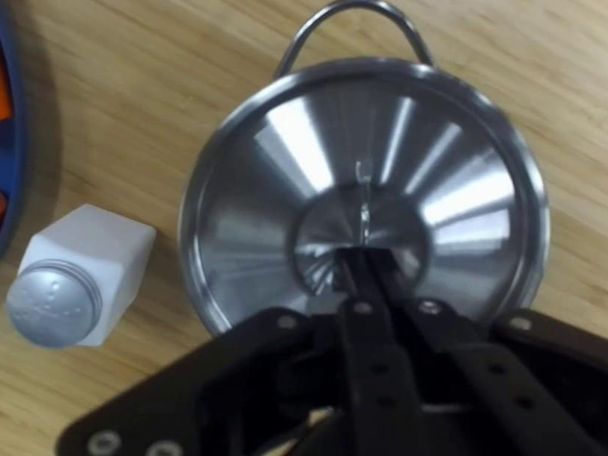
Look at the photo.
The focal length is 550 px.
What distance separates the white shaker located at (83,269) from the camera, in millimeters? Depth: 183 mm.
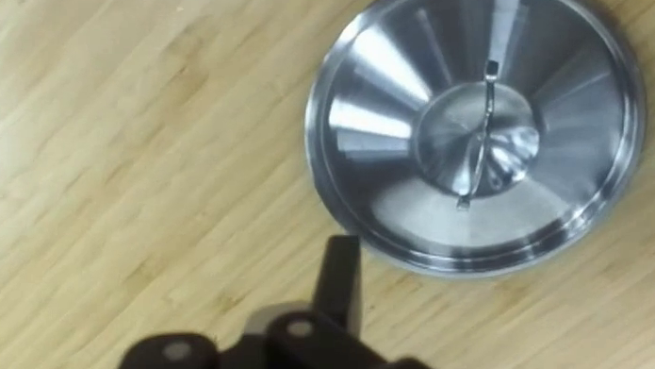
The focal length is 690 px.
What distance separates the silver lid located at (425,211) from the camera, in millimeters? Depth: 254 mm.
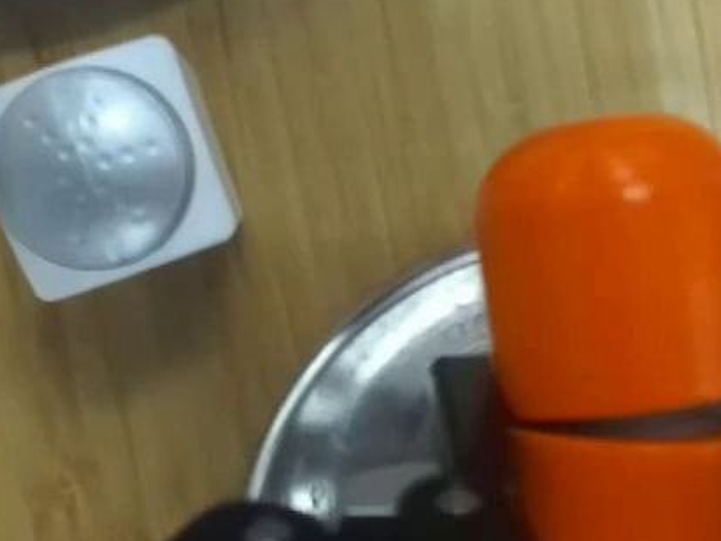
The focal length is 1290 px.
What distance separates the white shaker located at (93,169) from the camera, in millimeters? Depth: 195 mm.
